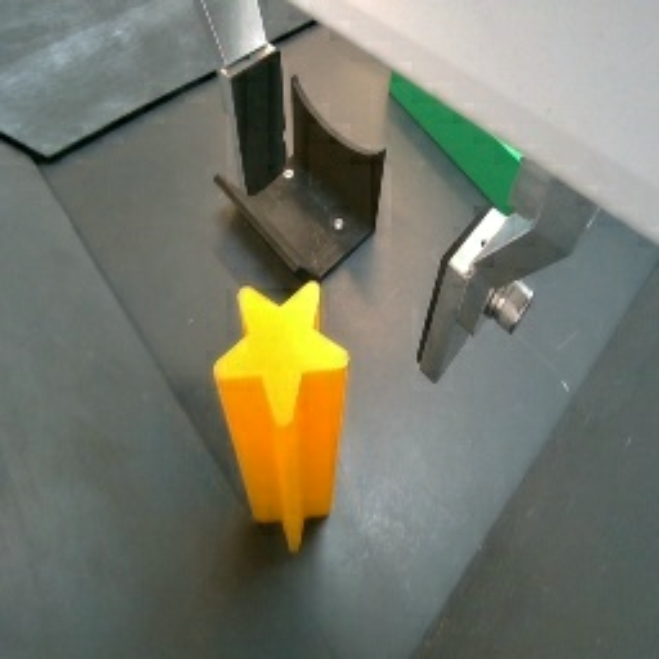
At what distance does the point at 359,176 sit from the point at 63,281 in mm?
262

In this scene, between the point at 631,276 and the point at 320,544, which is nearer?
the point at 320,544

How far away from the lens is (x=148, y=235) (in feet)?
1.304

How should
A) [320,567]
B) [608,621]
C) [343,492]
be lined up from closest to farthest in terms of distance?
[608,621]
[320,567]
[343,492]

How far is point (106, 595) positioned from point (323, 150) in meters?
0.331

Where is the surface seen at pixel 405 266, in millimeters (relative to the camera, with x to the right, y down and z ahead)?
(80, -46, 388)

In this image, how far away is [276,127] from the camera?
14.2 cm

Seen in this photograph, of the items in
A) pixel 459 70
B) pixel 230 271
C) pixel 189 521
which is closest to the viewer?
pixel 459 70

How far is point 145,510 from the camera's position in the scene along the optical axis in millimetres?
226

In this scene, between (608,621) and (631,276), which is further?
(631,276)

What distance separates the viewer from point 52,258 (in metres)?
0.334

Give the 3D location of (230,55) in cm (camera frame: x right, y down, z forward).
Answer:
(-2.9, -6.4, 12.4)

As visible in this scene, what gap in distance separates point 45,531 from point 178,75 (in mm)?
445

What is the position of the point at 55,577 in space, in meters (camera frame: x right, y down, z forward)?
(-0.119, 0.083, 0.177)

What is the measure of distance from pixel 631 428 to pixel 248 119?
0.288 m

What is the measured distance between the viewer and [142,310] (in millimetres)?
357

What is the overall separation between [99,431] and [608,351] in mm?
392

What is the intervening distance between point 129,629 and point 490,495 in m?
0.238

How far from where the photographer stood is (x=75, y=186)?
427 mm

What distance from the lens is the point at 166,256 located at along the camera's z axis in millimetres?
386

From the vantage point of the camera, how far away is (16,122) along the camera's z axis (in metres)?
0.425

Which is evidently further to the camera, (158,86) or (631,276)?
(158,86)

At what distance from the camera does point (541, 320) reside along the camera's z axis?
36.3cm
